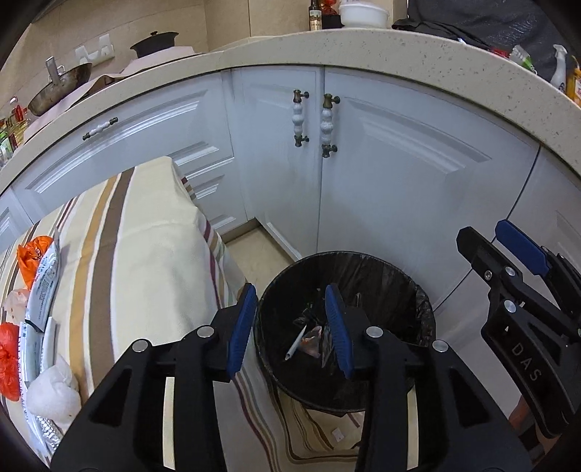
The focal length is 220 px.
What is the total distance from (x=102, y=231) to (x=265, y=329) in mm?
272

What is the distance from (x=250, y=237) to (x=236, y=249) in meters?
0.085

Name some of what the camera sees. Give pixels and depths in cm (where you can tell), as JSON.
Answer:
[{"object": "striped tablecloth table", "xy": [151, 254], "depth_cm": 17.3}, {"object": "speckled countertop", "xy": [362, 46]}, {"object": "white printed packet", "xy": [44, 286]}, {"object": "black-lined trash bin", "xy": [421, 309], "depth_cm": 29.5}, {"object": "white wad", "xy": [54, 396]}]

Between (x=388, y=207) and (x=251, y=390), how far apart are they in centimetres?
32.6

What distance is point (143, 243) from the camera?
0.183 m

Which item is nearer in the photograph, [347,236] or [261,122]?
[347,236]

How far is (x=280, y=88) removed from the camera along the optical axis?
41.1 cm

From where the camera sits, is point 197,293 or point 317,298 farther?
point 317,298

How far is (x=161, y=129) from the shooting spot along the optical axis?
52.0 centimetres

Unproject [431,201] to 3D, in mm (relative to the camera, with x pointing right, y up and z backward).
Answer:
(196, 47, -270)

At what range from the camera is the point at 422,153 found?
248mm

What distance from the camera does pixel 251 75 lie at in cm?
46.7

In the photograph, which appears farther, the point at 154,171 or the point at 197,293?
the point at 154,171

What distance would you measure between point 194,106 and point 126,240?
0.543 m

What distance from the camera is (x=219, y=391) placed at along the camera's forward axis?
11.5cm

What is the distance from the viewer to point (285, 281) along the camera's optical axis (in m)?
0.373

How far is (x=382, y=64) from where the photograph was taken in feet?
0.642

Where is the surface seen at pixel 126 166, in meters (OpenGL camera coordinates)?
(-0.488, 0.202, -0.509)
